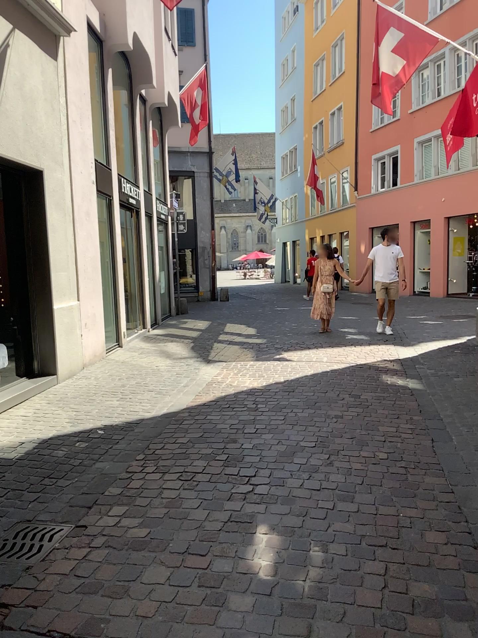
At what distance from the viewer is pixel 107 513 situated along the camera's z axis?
115 inches

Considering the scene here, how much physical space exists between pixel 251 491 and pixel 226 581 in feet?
2.89

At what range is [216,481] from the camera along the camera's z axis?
129 inches

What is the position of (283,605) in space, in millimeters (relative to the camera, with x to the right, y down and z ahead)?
(171, 1127, 2078)

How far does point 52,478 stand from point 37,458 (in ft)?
1.24

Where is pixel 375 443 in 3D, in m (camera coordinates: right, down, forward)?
(0.98, 0.91, 3.84)

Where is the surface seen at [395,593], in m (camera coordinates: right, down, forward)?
(0.63, 1.12, 2.15)

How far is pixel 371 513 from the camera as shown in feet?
9.23

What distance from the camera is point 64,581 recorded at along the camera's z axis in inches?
90.8

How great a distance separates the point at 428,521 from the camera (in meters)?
2.74

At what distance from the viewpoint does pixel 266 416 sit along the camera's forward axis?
179 inches

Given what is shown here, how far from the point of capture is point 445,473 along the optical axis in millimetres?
3338

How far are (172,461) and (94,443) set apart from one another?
29.6 inches

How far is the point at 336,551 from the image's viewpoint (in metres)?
2.46

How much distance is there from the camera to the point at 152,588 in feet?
7.25
